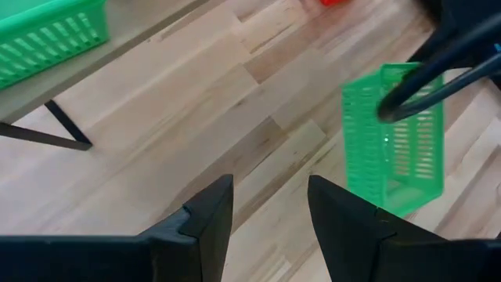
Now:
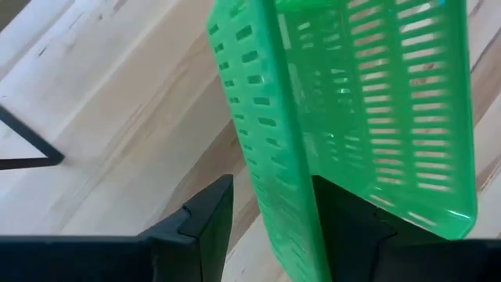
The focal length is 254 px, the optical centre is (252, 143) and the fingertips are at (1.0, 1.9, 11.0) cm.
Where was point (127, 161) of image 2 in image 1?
[148, 159]
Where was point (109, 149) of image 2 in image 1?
[136, 145]
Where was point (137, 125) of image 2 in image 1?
[163, 131]
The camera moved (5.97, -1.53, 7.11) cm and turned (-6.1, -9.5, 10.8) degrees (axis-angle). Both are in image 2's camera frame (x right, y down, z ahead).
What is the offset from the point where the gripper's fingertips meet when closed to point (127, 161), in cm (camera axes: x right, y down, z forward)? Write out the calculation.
Match in image 1: (148, 159)
Lens distortion: small
Without the rotation = (148, 159) rotated by (6.1, 9.5, -10.8) degrees = (197, 146)
Shift in x = 197 - 127 = 70 px
Pixels from centre = 197 - 252 = -55 px
Depth = (focal length * move right - pixels from centre * move ahead) / shift = (254 * 5.97 - (-55) * 7.11) / 70 = (1516.38 - (-391.05)) / 70 = 1907.43 / 70 = 27.2 cm
Right of the camera = (x - centre x) * depth / focal length = (127 - 252) * 27.2 / 254 = -13.4 cm
Down from the camera = (y - centre y) * depth / focal length = (161 - 143) * 27.2 / 254 = 1.9 cm
Offset = (right, down, depth) - fingertips = (-13.4, 1.9, 27.2) - (1.0, 1.9, 11.0) = (-14.4, 0.0, 16.2) cm
Between the fingers? no
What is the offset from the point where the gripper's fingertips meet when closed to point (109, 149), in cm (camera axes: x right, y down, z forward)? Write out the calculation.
Match in image 1: (136, 145)
Lens distortion: small
Without the rotation = (136, 145) rotated by (6.1, 9.5, -10.8) degrees = (183, 135)
Shift in x = 183 - 109 = 74 px
Pixels from centre = 183 - 252 = -69 px
Depth = (focal length * move right - pixels from centre * move ahead) / shift = (254 * 5.97 - (-69) * 7.11) / 74 = (1516.38 - (-490.59)) / 74 = 2006.97 / 74 = 27.1 cm
Right of the camera = (x - centre x) * depth / focal length = (109 - 252) * 27.1 / 254 = -15.3 cm
Down from the camera = (y - centre y) * depth / focal length = (149 - 143) * 27.1 / 254 = 0.6 cm
Offset = (right, down, depth) - fingertips = (-15.3, 0.6, 27.1) - (1.0, 1.9, 11.0) = (-16.3, -1.3, 16.1) cm
Between the fingers? no
